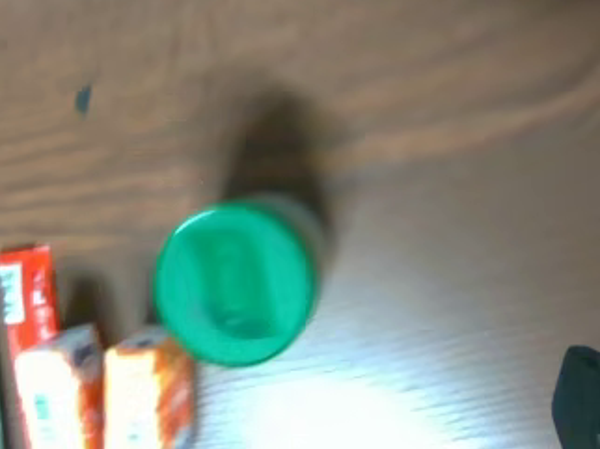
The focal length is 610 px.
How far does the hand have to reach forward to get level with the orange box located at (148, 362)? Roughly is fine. Still 0.15 meters.
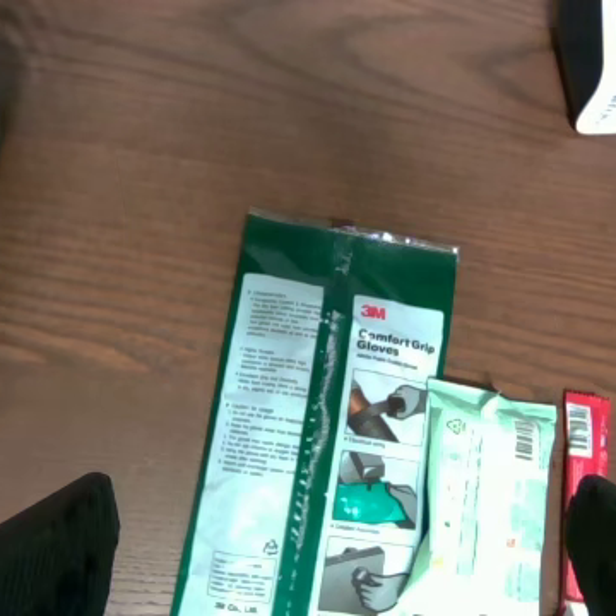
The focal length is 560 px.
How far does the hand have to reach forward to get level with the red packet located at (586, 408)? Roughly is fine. Still 0.22 meters.
